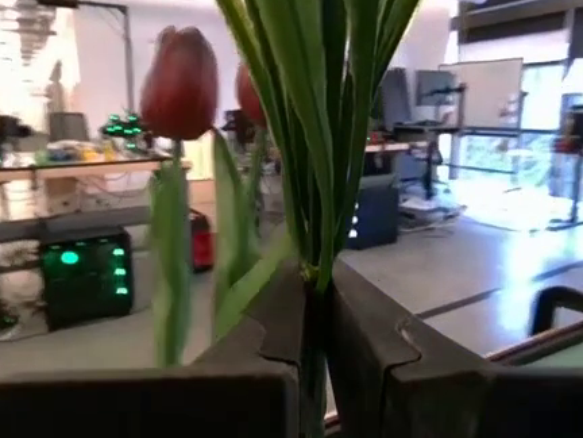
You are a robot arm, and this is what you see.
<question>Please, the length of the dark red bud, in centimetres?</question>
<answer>4.6 centimetres</answer>
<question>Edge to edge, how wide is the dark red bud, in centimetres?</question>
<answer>2.9 centimetres</answer>
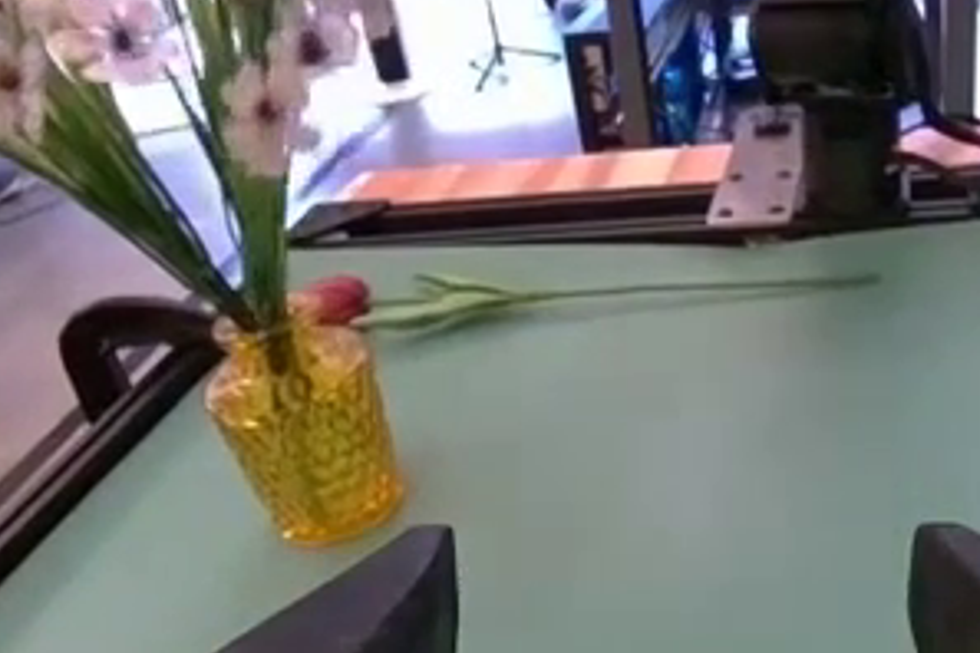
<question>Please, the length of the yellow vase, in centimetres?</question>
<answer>9.6 centimetres</answer>
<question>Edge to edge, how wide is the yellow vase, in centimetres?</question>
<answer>6.7 centimetres</answer>
